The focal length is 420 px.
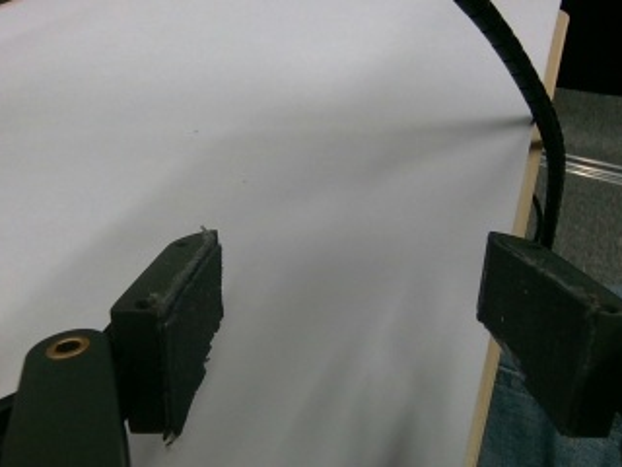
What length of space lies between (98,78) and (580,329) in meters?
0.33

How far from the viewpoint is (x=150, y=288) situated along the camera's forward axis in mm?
77

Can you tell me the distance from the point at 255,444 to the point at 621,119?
5.641ft

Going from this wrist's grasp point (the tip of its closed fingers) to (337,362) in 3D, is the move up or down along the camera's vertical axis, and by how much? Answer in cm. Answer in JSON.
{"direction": "down", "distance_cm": 3.7}

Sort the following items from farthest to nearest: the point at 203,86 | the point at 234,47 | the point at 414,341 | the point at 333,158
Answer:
the point at 234,47
the point at 203,86
the point at 333,158
the point at 414,341

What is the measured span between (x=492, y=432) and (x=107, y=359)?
22.5 cm

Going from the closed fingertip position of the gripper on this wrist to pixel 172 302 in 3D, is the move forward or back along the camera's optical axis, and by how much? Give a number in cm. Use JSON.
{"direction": "back", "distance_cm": 4.0}

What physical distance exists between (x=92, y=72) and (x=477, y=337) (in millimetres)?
313

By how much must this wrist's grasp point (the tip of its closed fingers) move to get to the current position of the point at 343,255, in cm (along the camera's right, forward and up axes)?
(0.3, 6.7, -0.2)

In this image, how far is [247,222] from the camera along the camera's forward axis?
19.6cm

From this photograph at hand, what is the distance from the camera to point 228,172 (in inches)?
8.75

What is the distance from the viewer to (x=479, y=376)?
14.1cm

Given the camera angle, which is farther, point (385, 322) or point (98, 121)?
point (98, 121)

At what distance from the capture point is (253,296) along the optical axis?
0.17 m

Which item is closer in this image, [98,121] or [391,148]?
[391,148]

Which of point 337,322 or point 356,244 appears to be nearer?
point 337,322

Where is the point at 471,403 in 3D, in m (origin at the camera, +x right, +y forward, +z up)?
(0.052, 0.135, -0.055)

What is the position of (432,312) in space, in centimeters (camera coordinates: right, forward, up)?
(4.6, 15.9, -3.0)

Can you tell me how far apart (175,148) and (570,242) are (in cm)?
109.2

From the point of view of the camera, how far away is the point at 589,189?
1177 millimetres

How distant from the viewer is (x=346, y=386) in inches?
5.55

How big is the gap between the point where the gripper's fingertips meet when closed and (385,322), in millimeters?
53

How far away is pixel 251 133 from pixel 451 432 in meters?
0.19

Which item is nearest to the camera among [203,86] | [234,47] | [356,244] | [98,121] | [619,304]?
[619,304]

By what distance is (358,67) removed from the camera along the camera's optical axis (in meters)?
0.30

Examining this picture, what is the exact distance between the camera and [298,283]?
17.1cm

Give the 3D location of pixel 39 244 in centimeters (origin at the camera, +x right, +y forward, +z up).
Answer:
(-12.3, 19.1, -0.5)
